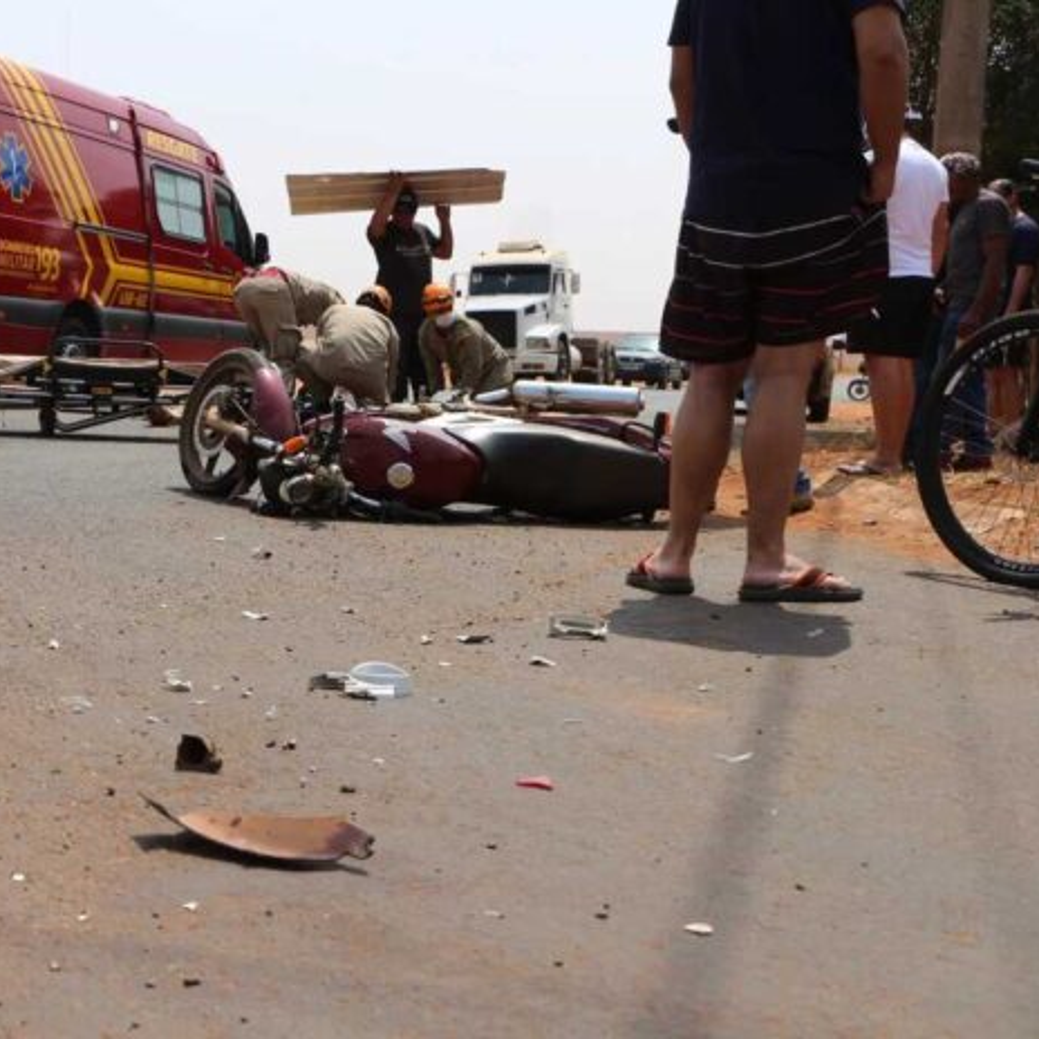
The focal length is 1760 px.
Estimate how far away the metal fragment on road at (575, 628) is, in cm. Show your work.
Endpoints: (549, 625), (609, 631)
True size ~ 14.6 cm
Apparent size = sqrt((609 - 549)**2 + (631 - 625)**2) = 60 px
Distance = focal length * true size / apparent size = 1760 * 14.6 / 60 = 428.3 cm
